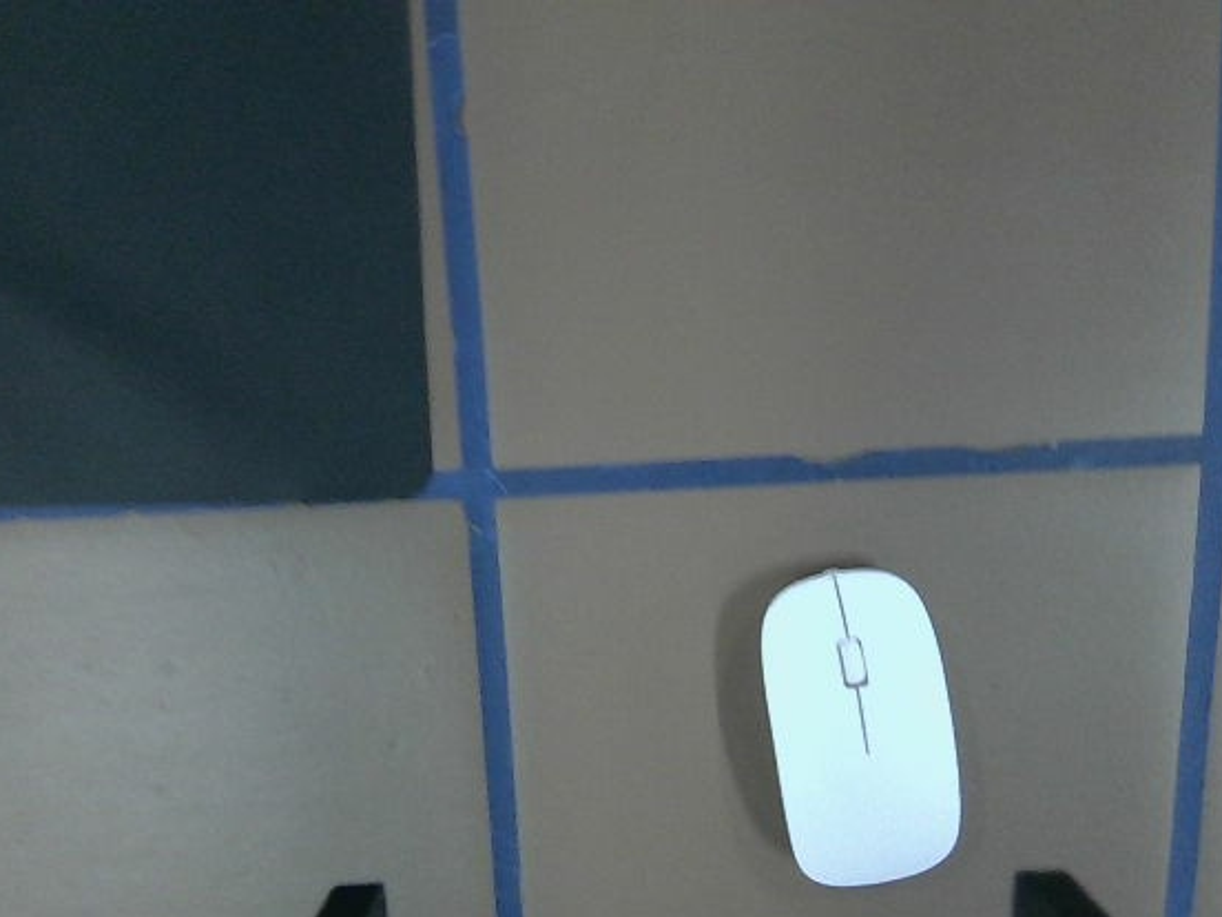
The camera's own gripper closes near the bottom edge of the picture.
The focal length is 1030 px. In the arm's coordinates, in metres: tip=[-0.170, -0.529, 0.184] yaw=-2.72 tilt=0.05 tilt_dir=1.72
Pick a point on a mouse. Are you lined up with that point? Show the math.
Mouse: at (851, 658)
Spot straight below the gripper: (662, 613)
Gap right in the picture ~ 0.059 m
Gap up in the picture ~ -0.010 m
Picture right, in the arm's axes = (cos(yaw), sin(yaw)) = (cos(-2.72), sin(-2.72)) = (-0.912, -0.409)
Picture up, in the arm's axes = (-sin(yaw), cos(yaw)) = (0.409, -0.912)
Move = gap right * picture right + gap up * picture up = 0.059 * (-0.912, -0.409) + (-0.010) * (0.409, -0.912) = (-0.058, -0.015) m
New position = tip + move = (-0.170, -0.529) + (-0.058, -0.015) = (-0.228, -0.544) m
Distance to move = sqrt((-0.058)**2 + (-0.015)**2) = 0.060 m
Lined up (within 0.02 m)? 0.060 >= 0.02, so no
